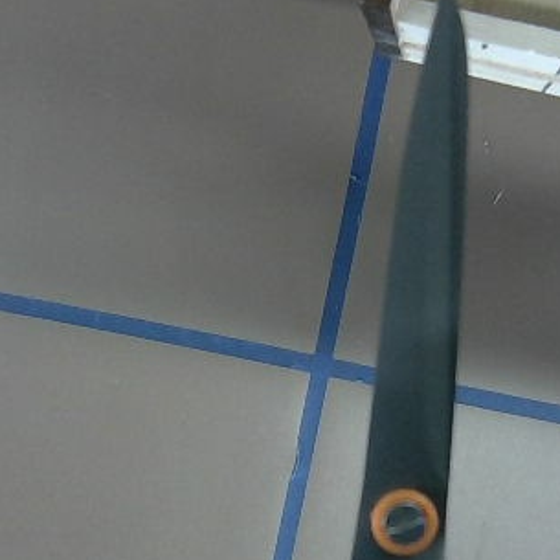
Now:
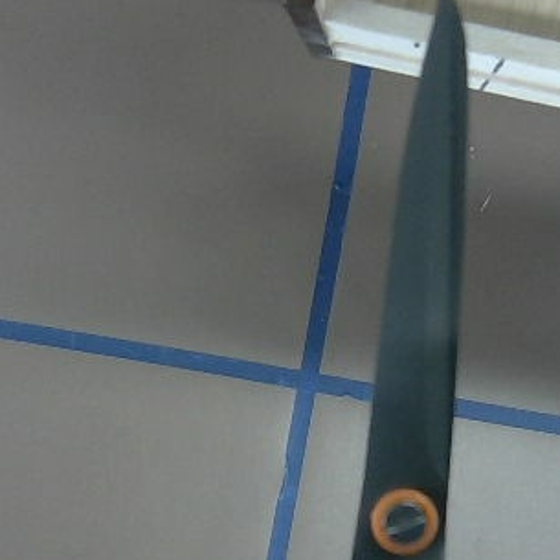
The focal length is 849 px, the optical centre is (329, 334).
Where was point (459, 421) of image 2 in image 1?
[466, 410]
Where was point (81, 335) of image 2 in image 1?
[105, 315]
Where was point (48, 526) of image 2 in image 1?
[68, 498]
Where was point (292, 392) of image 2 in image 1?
[306, 376]
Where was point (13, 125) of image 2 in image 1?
[45, 112]
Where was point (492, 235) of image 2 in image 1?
[504, 228]
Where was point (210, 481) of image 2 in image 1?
[224, 460]
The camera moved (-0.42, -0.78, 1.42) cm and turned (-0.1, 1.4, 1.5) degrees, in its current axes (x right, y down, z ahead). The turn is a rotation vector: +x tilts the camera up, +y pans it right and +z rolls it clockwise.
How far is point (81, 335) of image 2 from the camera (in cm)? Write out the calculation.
Same point in image 1: (105, 315)
Lens distortion: small
With the camera's turn undone = (105, 315) rotated by (0.1, -1.4, -1.5) degrees = (82, 320)
Parallax in y = 320 - 335 = -15 px
Pixels from centre = 320 - 334 = -14 px
Depth = (focal length * move down - pixels from centre * move ahead) / parallax = (849 * (-0.78) - (-14) * 1.42) / (-15) = (-662.22 - (-19.88)) / (-15) = -642.34 / (-15) = 42.8 cm
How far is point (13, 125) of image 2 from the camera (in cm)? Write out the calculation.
Same point in image 1: (45, 112)
Lens distortion: small
With the camera's turn undone = (45, 112) rotated by (0.1, -1.4, -1.5) degrees = (16, 116)
Parallax in y = 116 - 125 = -9 px, too small to triangulate
Depth ~ 42.0 cm
